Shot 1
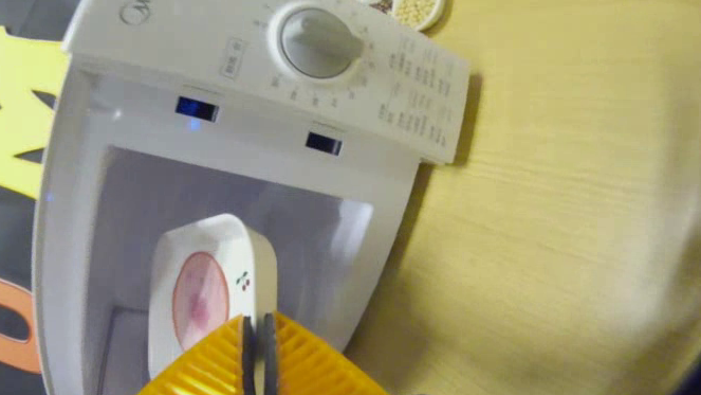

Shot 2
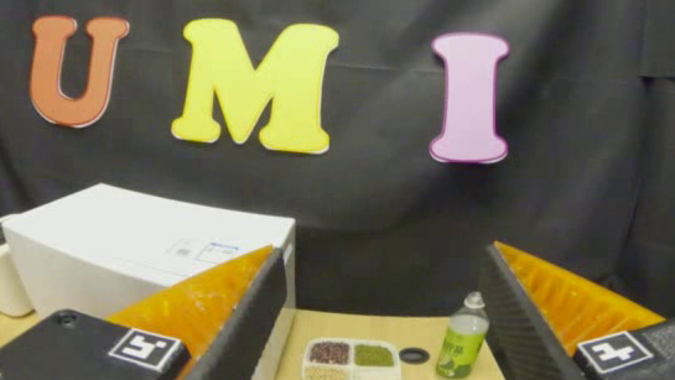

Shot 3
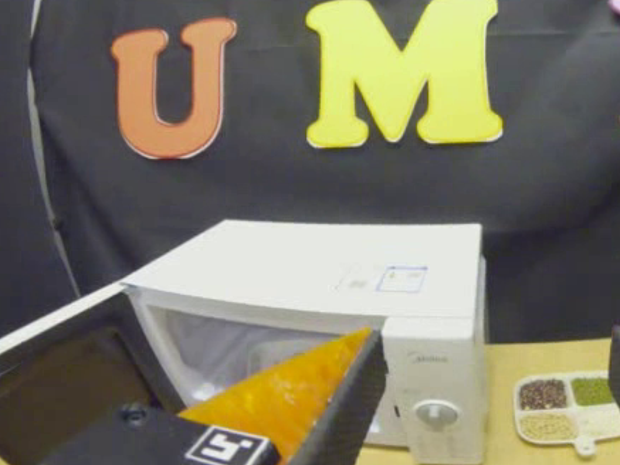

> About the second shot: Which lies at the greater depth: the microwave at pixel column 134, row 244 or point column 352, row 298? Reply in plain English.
The farther one is point column 352, row 298.
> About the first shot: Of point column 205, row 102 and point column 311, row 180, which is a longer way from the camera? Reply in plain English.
Point column 311, row 180 is deeper.
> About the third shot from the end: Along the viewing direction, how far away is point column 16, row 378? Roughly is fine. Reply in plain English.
The camera is 14 in from point column 16, row 378.
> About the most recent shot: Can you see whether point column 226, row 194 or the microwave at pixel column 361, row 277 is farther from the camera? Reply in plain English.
Point column 226, row 194 is the more distant one.
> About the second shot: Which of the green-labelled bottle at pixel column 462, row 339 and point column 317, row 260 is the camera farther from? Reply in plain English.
Point column 317, row 260 is further away.
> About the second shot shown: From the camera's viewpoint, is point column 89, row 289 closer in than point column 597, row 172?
Yes.
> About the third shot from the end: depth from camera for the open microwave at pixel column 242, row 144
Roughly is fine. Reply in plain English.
7 in or so.
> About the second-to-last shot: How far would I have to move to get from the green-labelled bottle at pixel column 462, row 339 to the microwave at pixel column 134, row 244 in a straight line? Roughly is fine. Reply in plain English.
About 20 in.
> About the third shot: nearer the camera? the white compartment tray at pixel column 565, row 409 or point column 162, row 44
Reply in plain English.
The white compartment tray at pixel column 565, row 409, I think.
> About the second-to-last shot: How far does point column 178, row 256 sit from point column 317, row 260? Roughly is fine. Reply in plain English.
roughly 17 in
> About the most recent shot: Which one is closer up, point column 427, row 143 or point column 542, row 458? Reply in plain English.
Point column 542, row 458 is closer to the camera.
